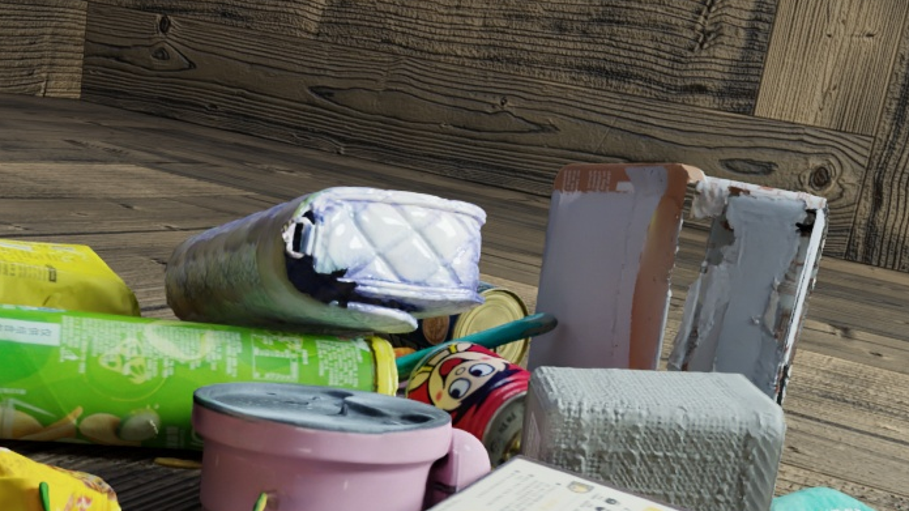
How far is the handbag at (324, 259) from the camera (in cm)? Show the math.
Endpoints: (166, 263), (480, 273)
Physical span ≈ 18.4 cm
Span in pixels = √((480 − 166)² + (273 − 263)²) = 314 px
Focal length ≈ 1200 px
Distance from the camera = focal length × physical span / span in pixels = 1200 × 18.4 / 314 = 70.3 cm
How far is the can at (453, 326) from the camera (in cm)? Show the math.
Endpoints: (389, 337), (529, 346)
Physical span ≈ 10.7 cm
Span in pixels = √((529 − 389)² + (346 − 337)²) = 140 px
Distance from the camera = focal length × physical span / span in pixels = 1200 × 10.7 / 140 = 91.7 cm
